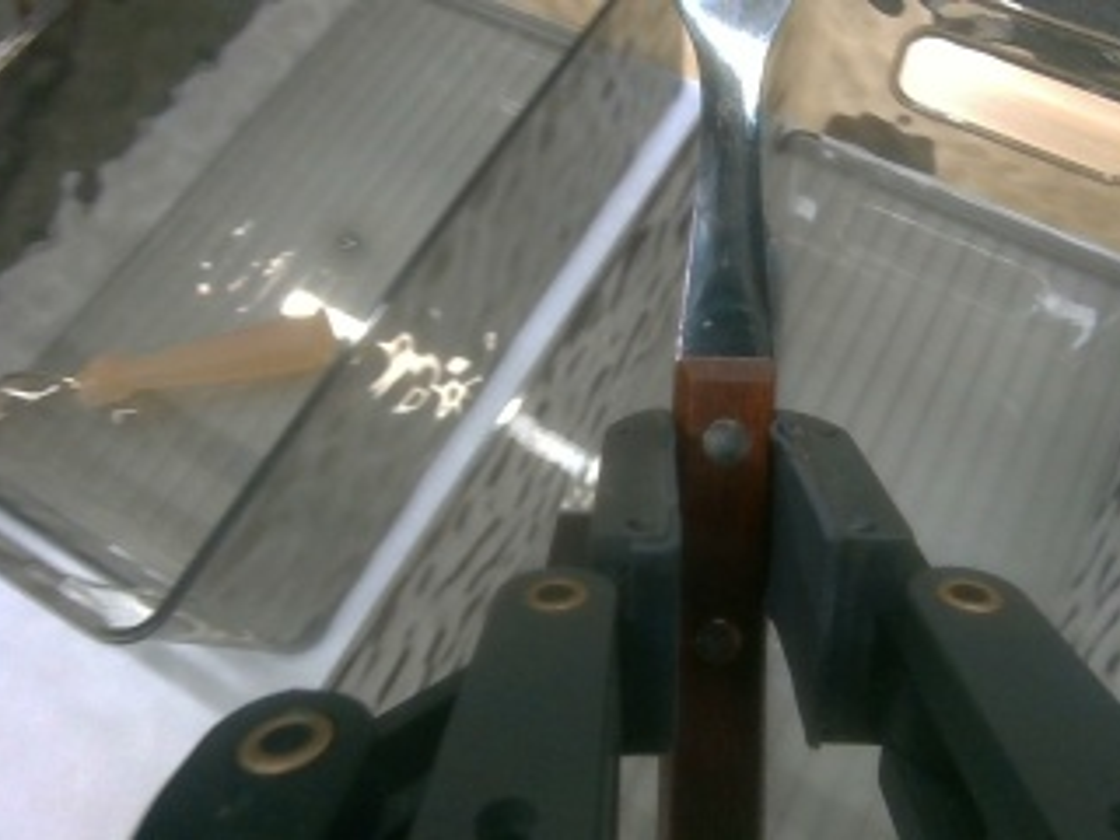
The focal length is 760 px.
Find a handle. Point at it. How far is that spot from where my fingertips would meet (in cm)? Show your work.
Where the fingertips would meet: pixel (713, 478), depth ≈ 11.2 cm
Handle: pixel (281, 348), depth ≈ 25.0 cm
Ahead = object depth − fingertip depth = 25.0 − 11.2 = 13.8 cm
Right of the fingertips ≈ -13.1 cm
Down from the fingertips ≈ -3.3 cm
Total distance = √(ahead² + right² + down²) = √(13.8² + (-13.1)² + (-3.3)²) = 19.3 cm
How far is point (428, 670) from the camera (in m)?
0.20
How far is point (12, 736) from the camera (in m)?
0.23
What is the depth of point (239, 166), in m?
0.29
